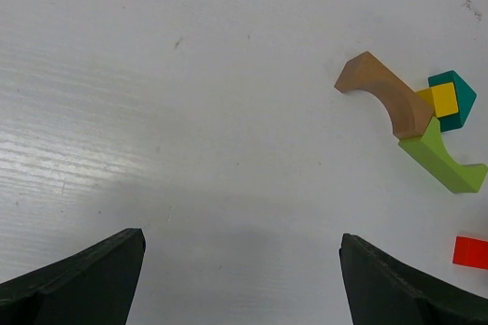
1. How far are you from the yellow cube at 439,95? Measure from the fingertips.
A: 13.7 cm
B: 37.8 cm
C: 22.8 cm
D: 8.3 cm
C
2. If the hand keeps moving straight where it points, how far until the fingertips are level with the tan arch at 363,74?
A: 15.4 cm
B: 9.3 cm
C: 25.4 cm
D: 5.7 cm
A
3. Estimate the distance from the fingertips to the red block at 473,252.
A: 16.2 cm
B: 10.0 cm
C: 6.2 cm
D: 26.2 cm
D
4. What's the sideways correction so the jaws line up with the green curved block at 427,149?
A: right 14.1 cm
B: left 14.1 cm
A
5. Sideways distance, fingertips to the teal block at 465,93?
A: right 17.6 cm
B: left 17.6 cm
A
6. remaining fingertip advance to the green curved block at 427,149?
A: 13.2 cm
B: 28.6 cm
A
7. Test item: indicate whether the tan arch is located left or right of the gripper.
A: right
B: left
A
